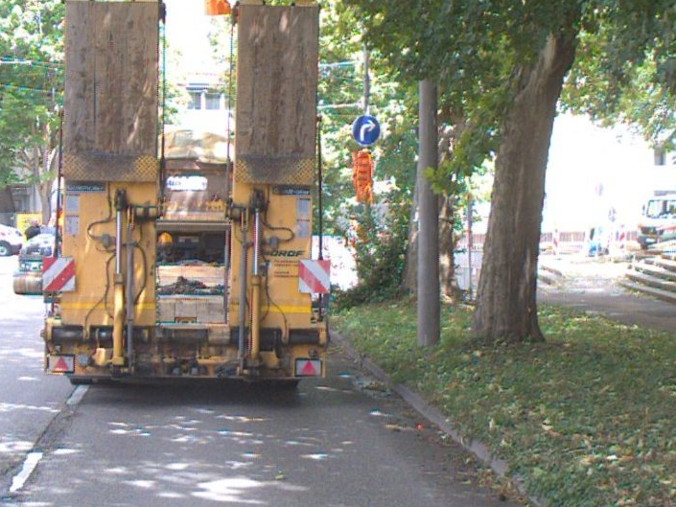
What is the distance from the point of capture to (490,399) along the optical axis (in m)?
12.7

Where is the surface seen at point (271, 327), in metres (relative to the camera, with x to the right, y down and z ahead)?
(-0.57, 0.61, 13.44)

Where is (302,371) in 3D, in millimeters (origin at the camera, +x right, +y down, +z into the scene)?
(-312, 988, 13653)

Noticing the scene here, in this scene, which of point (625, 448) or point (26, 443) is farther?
point (26, 443)

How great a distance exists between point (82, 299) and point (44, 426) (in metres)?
1.46

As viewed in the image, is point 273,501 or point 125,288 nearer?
point 273,501

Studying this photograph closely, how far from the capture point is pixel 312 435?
39.6 ft

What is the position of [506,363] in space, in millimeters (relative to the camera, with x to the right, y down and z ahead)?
(1628, 1020, 15221)

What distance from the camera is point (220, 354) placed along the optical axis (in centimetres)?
1345

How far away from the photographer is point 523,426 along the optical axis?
36.0 ft

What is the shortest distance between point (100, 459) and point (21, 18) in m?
48.1

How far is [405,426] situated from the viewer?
41.8 feet

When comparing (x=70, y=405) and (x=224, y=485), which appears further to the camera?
(x=70, y=405)

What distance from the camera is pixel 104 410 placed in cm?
1340

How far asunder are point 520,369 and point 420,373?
1.20 meters

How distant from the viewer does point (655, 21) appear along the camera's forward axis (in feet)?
31.8

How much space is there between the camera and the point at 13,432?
461 inches

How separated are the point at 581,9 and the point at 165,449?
4.34 meters

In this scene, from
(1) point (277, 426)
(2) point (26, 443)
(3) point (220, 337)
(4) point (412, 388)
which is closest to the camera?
(2) point (26, 443)

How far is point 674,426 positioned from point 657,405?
3.22 ft

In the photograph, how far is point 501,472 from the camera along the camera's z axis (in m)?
10.3

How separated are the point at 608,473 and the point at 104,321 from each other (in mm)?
5795

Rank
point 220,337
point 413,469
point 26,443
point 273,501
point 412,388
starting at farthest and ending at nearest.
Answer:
point 412,388 → point 220,337 → point 26,443 → point 413,469 → point 273,501
